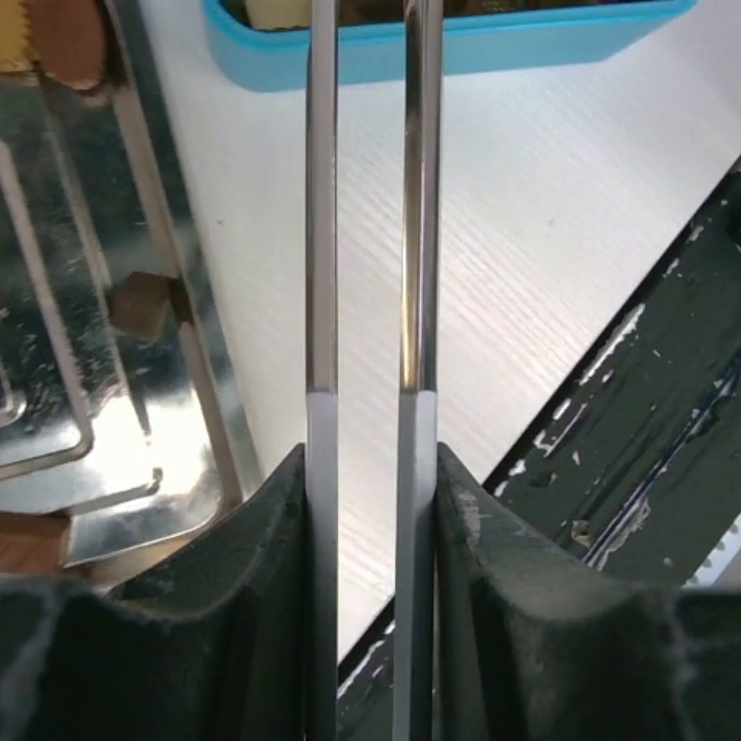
1. Which way, right or left, should you tell someone standing in front of the camera and facing it to turn so the teal box at pixel <522, 39> is straight ahead?
Left
2. Should a rope on the tray at pixel <13, 184> be pulled rightwards to centre it in the frame?
Yes
